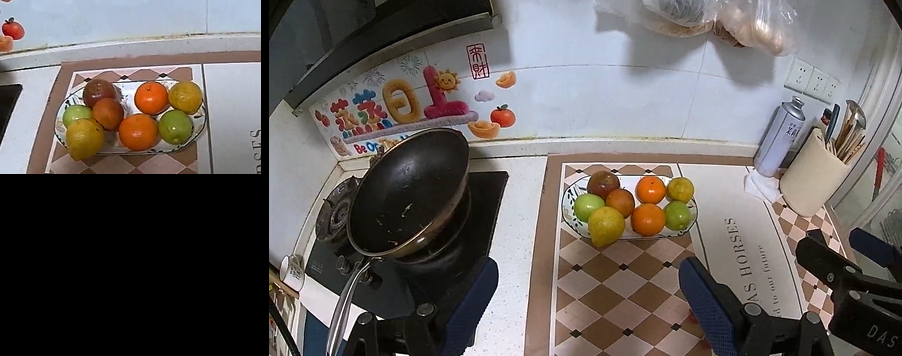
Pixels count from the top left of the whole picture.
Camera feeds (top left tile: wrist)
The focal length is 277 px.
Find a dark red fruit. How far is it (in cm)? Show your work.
Position in the image: (100, 92)
Edge pixels: (83, 96), (114, 86)
Size in the image = √((114 − 83)² + (96 − 86)²) = 33 px
Real size ≈ 6.0 cm
Distance = focal length × real size ÷ size in the image = 277 × 6.0 ÷ 33 = 50.4 cm
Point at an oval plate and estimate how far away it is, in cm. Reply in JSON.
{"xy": [196, 122], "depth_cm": 47.3}
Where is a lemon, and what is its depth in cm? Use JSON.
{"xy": [85, 138], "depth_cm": 40.1}
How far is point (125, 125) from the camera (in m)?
0.433
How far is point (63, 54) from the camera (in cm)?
60.8
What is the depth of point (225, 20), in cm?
55.7
